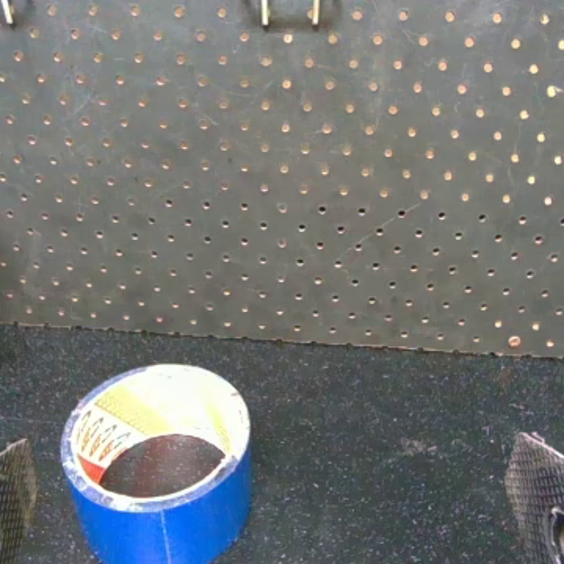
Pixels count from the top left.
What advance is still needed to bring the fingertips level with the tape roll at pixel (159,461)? 133 mm.
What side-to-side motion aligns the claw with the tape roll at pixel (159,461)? 67 mm left.
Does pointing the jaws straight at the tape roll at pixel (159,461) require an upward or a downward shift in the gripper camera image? Down.
